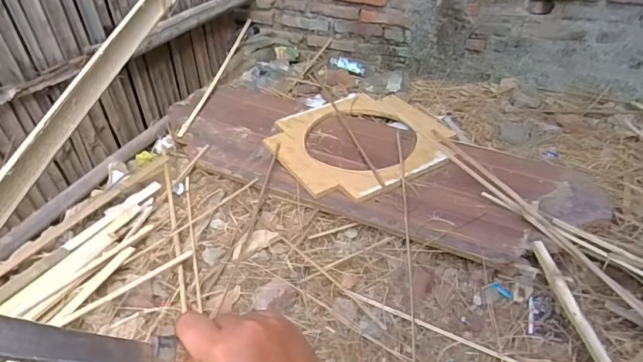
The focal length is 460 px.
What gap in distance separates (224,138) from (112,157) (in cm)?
32.3

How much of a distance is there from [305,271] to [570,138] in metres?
0.901

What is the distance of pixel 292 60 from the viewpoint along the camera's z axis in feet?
5.997

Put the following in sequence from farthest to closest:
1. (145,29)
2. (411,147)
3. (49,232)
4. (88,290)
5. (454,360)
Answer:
1. (411,147)
2. (49,232)
3. (88,290)
4. (454,360)
5. (145,29)

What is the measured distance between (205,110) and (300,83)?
37.4 cm

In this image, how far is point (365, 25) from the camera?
5.625 ft

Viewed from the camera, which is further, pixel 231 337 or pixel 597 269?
pixel 597 269

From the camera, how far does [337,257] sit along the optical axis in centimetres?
109.9

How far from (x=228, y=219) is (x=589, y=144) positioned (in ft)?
3.447

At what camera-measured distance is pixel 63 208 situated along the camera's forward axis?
1.174 metres

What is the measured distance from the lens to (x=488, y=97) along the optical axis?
1540mm

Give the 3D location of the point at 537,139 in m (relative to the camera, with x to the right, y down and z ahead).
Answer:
(0.650, -0.124, 1.372)

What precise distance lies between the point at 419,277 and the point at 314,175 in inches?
15.38

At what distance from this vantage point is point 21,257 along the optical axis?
1.047 m

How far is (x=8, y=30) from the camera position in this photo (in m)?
1.021

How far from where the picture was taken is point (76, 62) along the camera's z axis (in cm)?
116.9

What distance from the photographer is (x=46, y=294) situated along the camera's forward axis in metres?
0.986

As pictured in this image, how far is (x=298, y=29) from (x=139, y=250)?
1139 mm

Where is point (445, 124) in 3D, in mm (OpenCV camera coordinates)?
(376, -173, 1391)

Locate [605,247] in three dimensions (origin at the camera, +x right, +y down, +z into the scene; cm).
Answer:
(62.5, 14.5, 100.3)

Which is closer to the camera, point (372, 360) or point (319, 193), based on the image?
point (372, 360)

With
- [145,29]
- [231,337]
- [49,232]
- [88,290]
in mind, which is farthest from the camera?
[49,232]
